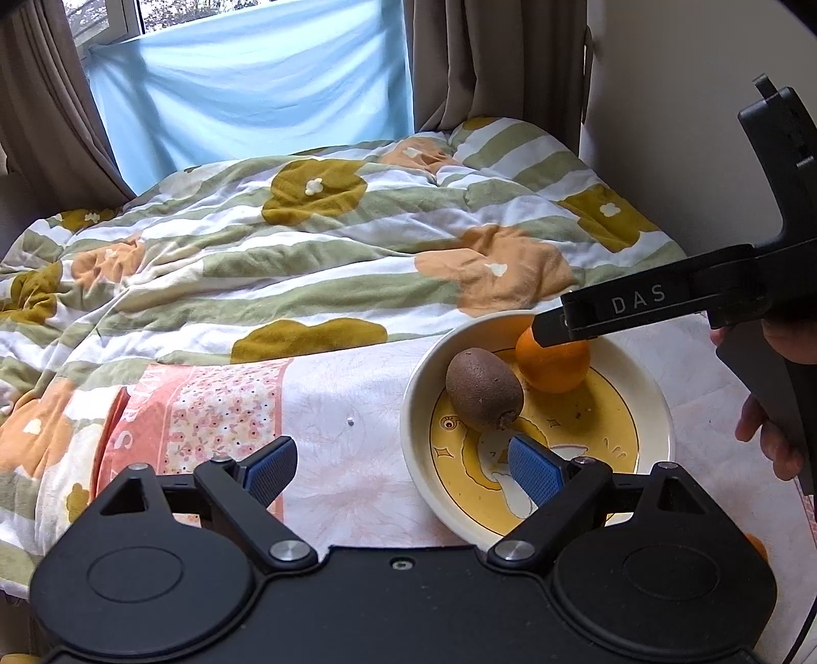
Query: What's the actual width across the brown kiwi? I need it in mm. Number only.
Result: 49
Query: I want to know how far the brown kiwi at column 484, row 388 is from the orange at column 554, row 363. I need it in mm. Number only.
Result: 57
